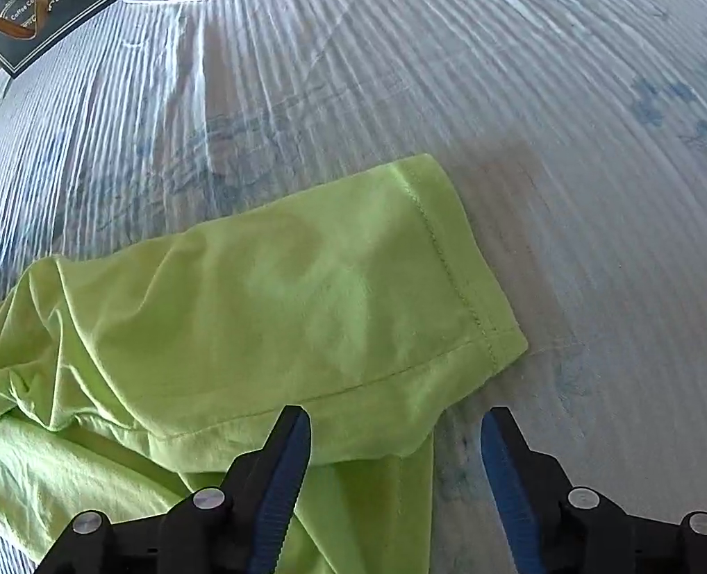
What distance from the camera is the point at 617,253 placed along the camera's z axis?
0.513 feet

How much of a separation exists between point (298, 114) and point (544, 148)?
13.4 centimetres

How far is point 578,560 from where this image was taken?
0.056m

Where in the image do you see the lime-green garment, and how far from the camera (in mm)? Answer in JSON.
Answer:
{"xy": [271, 313], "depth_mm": 160}

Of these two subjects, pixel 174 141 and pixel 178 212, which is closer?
pixel 178 212

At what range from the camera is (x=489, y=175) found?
0.607 feet

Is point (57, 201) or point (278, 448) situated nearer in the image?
point (278, 448)

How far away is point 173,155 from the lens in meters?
0.247

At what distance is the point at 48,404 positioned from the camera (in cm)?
19.2

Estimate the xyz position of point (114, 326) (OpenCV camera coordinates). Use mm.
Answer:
(-103, 16, 164)

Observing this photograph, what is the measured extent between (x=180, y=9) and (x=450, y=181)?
363 mm

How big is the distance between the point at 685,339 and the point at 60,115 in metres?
0.516

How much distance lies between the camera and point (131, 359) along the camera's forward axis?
0.520 feet

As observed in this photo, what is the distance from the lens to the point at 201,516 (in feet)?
0.229

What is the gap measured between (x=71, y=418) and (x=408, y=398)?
175 mm

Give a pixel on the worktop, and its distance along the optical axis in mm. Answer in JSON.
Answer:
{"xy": [604, 127], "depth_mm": 179}

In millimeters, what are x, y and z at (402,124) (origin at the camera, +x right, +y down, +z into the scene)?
(24, -83, 207)

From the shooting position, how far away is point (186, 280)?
17.2cm

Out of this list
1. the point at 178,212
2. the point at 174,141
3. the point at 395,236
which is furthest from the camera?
the point at 174,141
